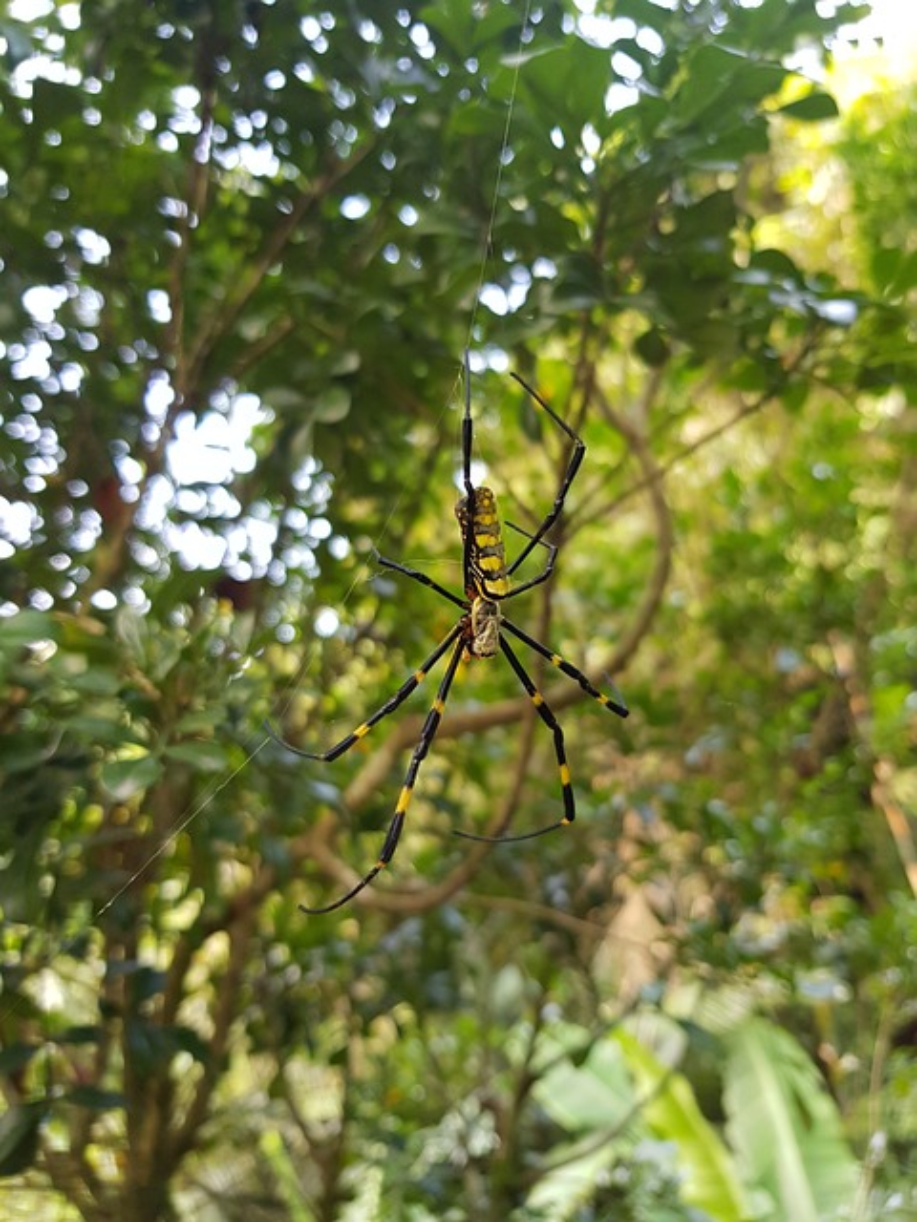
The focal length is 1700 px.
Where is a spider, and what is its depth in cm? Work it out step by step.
Pixel: (474, 636)
Edge pixels: (344, 904), (543, 400)
Size in pixels = sqrt((543 - 344)**2 + (904 - 400)**2) = 542 px
Actual size ~ 8.7 cm
Distance = focal length * actual size / size in pixels = 1700 * 8.7 / 542 = 27.3 cm
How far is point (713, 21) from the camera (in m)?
0.250
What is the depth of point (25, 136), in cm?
28.3
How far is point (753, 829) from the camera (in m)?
0.375
